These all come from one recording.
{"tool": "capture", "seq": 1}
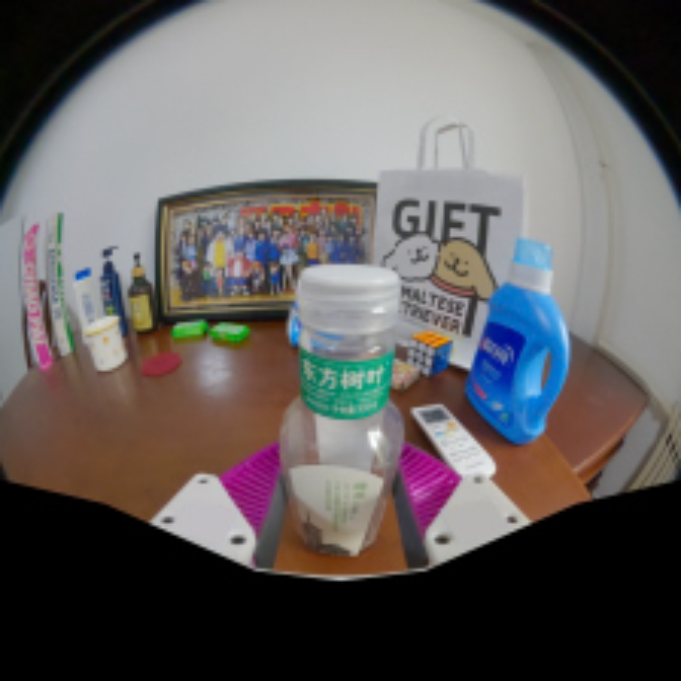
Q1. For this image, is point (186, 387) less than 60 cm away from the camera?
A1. Yes.

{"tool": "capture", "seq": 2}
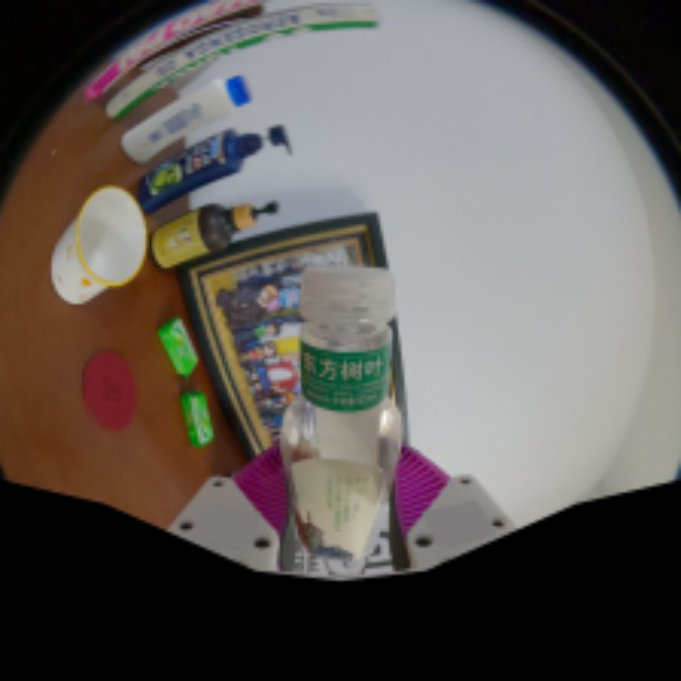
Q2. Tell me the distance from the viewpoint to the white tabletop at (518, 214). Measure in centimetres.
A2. 42.8 cm.

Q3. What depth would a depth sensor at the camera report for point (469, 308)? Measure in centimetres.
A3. 49.9 cm.

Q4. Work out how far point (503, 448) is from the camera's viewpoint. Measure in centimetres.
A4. 63.7 cm.

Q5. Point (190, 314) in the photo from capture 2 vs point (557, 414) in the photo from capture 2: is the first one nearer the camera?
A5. Yes.

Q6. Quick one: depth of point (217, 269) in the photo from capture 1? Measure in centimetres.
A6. 58.6 cm.

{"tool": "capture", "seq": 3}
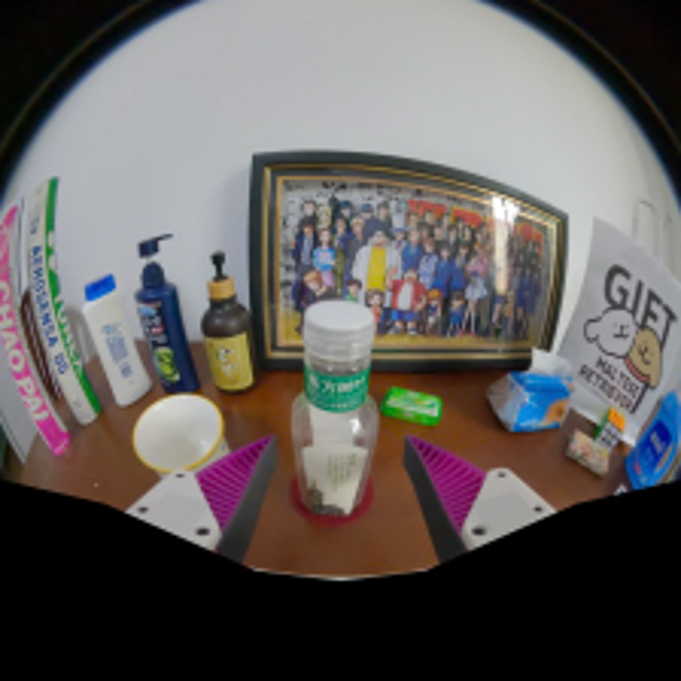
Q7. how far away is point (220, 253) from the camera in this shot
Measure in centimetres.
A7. 29.8 cm.

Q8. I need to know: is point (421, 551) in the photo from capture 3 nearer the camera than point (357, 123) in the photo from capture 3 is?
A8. Yes.

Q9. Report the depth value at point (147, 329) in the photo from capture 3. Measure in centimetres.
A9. 29.3 cm.

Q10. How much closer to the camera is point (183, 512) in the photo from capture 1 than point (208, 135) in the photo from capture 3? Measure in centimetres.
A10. 24.7 cm.

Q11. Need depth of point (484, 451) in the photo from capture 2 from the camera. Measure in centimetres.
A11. 63.7 cm.

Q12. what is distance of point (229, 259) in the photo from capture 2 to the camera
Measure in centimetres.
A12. 38.1 cm.

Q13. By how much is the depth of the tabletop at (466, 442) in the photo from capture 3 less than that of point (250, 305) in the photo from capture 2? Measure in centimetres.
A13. 10.7 cm.

